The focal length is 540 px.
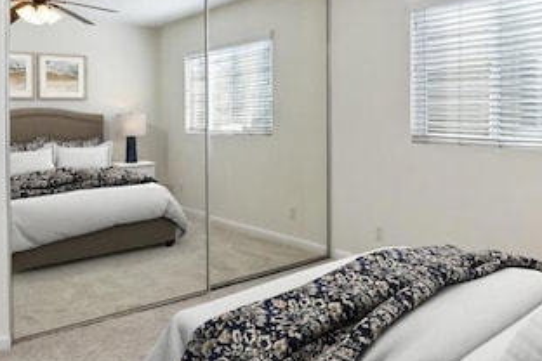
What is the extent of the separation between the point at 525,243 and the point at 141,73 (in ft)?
8.65

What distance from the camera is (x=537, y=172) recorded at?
3173mm

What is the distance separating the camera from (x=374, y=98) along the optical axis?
416 centimetres

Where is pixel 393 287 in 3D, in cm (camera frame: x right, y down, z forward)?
(39, 33, 176)

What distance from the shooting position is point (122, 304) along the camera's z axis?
11.8 ft

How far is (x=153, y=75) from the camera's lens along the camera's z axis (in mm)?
3608

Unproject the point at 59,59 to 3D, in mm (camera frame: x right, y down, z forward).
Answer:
(-1222, -714, 3194)

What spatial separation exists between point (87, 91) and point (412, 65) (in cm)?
223

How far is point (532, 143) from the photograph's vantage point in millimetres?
3191

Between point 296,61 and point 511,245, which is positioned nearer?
point 511,245

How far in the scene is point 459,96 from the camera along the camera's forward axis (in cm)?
357

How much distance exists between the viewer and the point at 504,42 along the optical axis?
3.27 m

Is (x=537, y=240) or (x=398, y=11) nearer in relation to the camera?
(x=537, y=240)

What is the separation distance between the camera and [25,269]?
324cm

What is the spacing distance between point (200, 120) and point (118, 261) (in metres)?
1.06

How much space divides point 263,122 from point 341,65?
0.87m

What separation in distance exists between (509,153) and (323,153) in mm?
1634

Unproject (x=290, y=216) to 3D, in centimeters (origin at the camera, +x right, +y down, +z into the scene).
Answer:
(17, 27, 441)

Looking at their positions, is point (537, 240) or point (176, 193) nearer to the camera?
point (537, 240)

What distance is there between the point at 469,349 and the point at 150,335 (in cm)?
212

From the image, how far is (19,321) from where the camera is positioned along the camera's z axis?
324 cm
